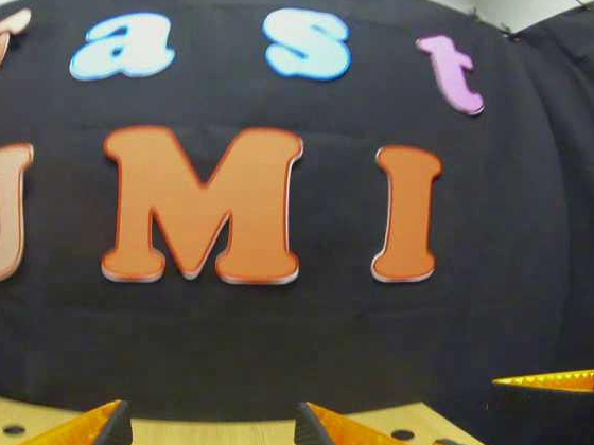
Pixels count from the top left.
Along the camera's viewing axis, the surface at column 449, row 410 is 31.4 inches out.
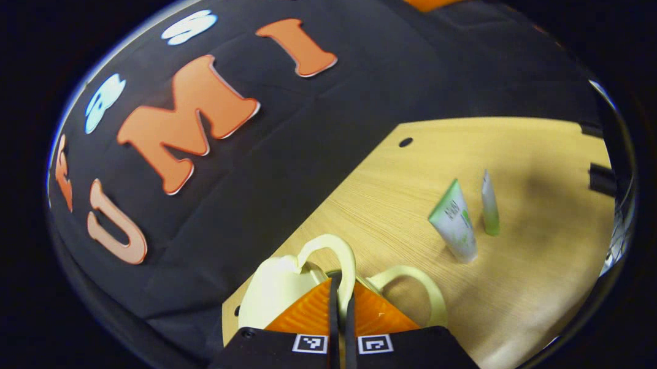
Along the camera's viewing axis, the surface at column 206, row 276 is 20.1 inches out.
